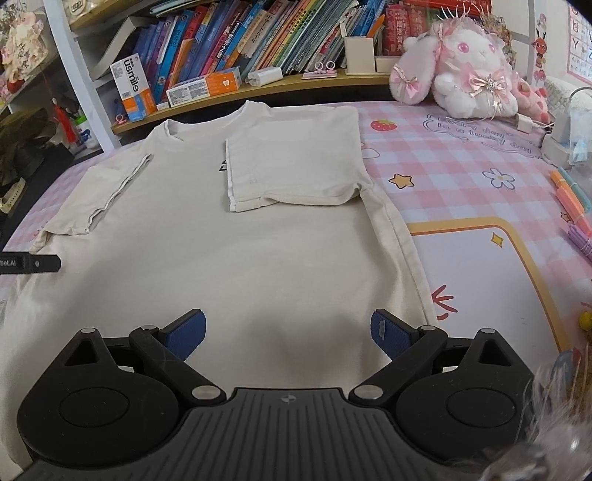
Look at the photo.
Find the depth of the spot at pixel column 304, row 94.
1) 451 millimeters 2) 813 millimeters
1
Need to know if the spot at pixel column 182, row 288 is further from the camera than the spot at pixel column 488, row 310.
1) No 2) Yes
2
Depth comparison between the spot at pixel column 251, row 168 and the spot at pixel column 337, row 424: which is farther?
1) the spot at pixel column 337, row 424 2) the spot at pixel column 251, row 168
2
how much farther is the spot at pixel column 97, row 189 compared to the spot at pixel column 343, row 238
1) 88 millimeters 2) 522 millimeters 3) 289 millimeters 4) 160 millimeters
4
